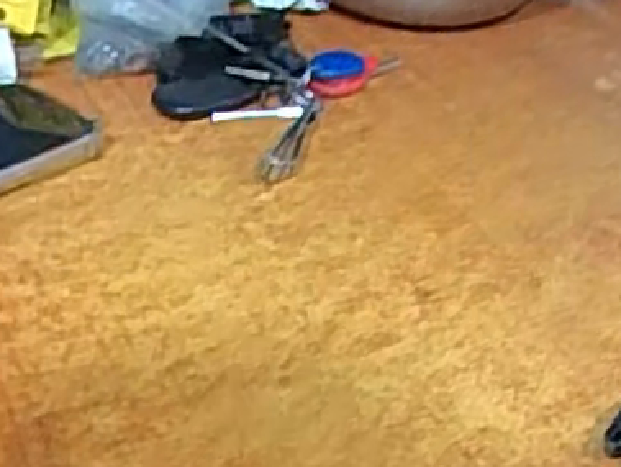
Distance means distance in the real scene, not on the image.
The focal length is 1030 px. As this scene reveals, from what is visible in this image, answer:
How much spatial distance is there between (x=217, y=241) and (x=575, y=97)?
23.6 cm

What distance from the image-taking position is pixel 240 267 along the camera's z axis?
43.0cm

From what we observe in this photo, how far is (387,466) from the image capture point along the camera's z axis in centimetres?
33.8

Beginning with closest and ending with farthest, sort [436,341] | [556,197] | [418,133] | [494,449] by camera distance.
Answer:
[494,449] → [436,341] → [556,197] → [418,133]

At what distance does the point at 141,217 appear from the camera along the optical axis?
1.512 feet

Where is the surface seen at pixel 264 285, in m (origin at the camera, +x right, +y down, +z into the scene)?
(-0.018, 0.021, 0.421)

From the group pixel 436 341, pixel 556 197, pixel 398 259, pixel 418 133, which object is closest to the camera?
pixel 436 341

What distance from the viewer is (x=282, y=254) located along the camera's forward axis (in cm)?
44.0

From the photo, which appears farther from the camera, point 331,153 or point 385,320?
point 331,153

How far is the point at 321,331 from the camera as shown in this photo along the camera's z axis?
39.8cm

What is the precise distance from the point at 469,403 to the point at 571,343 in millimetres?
57

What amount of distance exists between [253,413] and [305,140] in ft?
0.61

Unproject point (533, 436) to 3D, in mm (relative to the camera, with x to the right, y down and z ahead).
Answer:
(77, 70, 352)

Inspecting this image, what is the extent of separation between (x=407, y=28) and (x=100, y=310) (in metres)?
0.32

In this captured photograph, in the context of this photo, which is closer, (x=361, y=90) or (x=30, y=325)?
(x=30, y=325)

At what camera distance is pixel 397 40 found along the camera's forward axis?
63.5 cm

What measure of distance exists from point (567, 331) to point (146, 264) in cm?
17.3

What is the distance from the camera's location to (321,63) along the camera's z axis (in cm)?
56.1

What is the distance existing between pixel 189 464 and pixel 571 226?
0.21m

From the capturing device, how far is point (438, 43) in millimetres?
629

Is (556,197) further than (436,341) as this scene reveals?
Yes

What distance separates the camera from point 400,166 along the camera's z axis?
19.72 inches

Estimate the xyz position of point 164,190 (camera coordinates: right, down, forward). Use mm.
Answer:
(-67, -20, 481)
